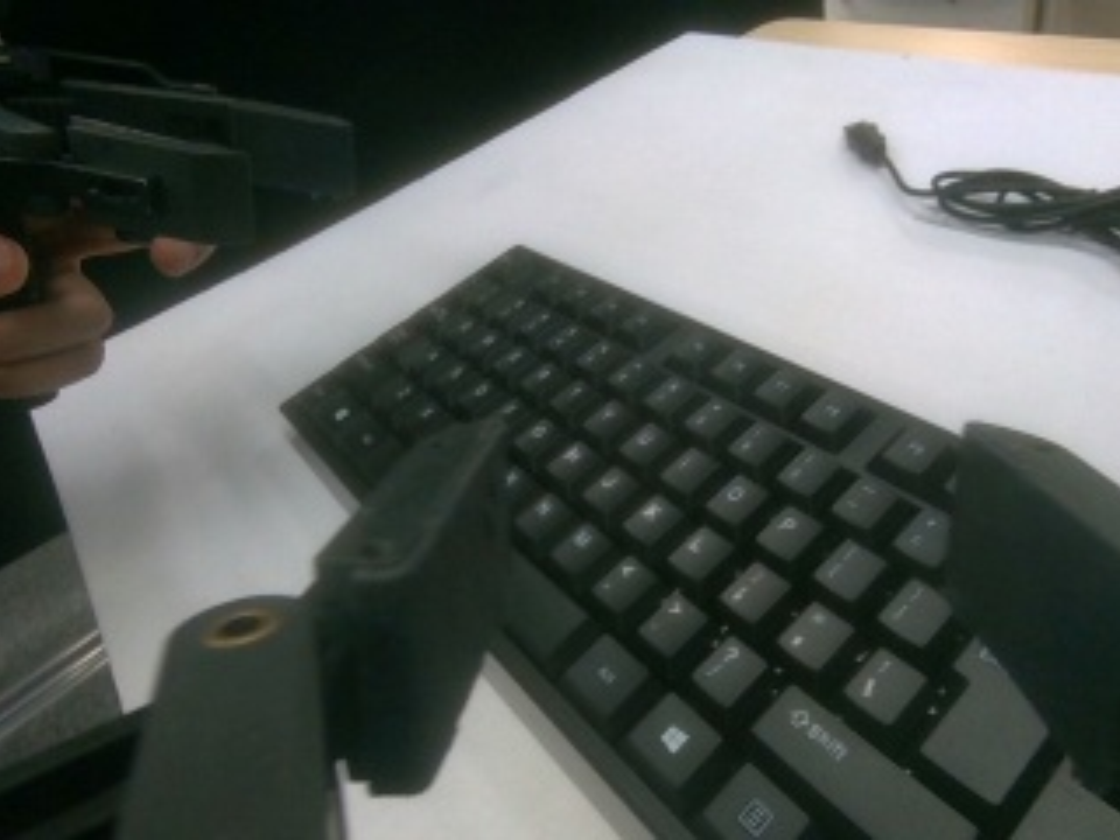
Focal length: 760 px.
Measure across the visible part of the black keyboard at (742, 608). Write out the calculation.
Real size ≈ 12.5 cm
Edge pixels: (583, 749), (945, 430)
Apparent size = √((945 − 583)² + (749 − 430)²) = 482 px
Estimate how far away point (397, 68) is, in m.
0.567
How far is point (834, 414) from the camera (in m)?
0.222
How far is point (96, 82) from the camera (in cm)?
24.8
